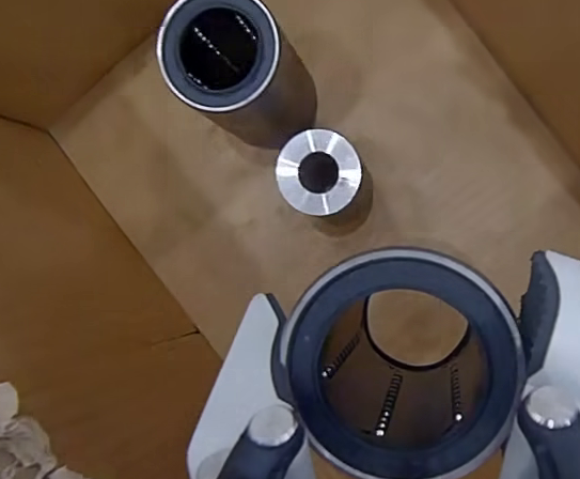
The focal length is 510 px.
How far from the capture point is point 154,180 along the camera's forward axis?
308 millimetres

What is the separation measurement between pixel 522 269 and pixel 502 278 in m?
0.012

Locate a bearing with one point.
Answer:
(404, 367)

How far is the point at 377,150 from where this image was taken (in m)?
0.274

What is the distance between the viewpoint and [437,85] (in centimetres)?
26.7

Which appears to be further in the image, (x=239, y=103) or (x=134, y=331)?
(x=134, y=331)

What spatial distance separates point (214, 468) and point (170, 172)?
23.8 cm

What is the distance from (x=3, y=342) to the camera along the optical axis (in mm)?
187

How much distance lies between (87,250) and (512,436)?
233 millimetres

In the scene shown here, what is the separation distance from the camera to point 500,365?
0.283ft

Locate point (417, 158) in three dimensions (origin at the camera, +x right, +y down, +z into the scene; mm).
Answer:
(64, -43, 268)

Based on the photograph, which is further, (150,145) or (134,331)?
(150,145)

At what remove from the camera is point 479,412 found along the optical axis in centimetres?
8.7

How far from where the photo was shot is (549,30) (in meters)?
0.190

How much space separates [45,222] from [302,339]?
7.72 inches

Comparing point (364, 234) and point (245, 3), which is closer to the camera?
point (245, 3)

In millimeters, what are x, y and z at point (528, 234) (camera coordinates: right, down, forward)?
(120, -4, 248)

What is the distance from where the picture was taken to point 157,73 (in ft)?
1.016
